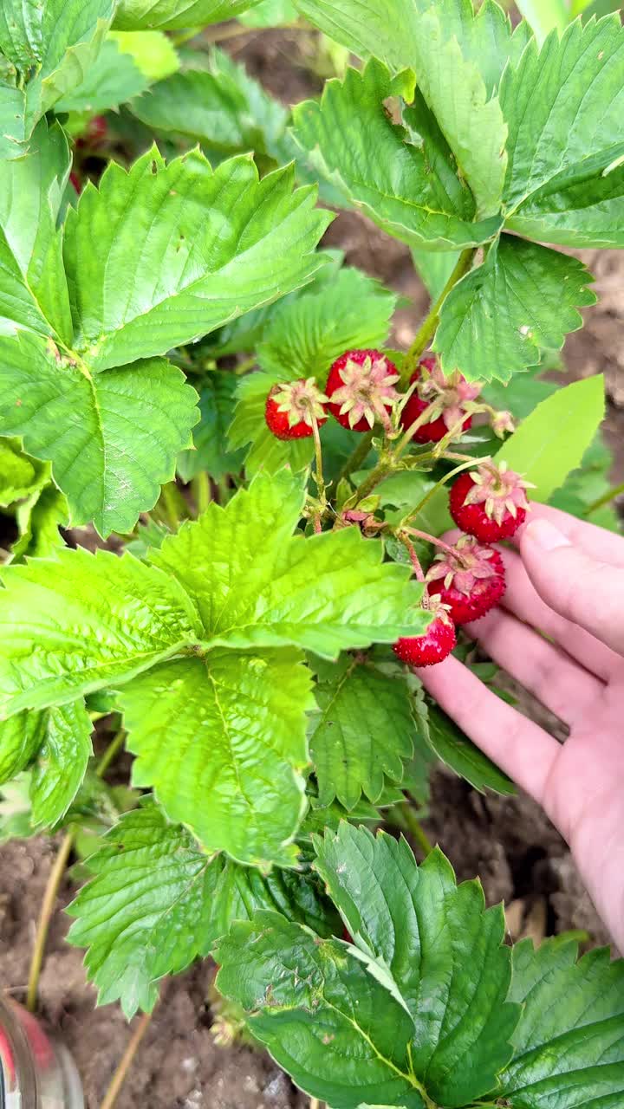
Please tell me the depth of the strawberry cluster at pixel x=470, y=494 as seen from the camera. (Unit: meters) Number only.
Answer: 0.251
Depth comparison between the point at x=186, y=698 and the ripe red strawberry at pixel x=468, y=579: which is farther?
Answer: ripe red strawberry at pixel x=468, y=579
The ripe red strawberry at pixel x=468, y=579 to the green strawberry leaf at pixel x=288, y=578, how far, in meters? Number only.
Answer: 0.061
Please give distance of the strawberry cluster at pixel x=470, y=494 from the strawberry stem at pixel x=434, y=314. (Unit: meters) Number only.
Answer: 0.043
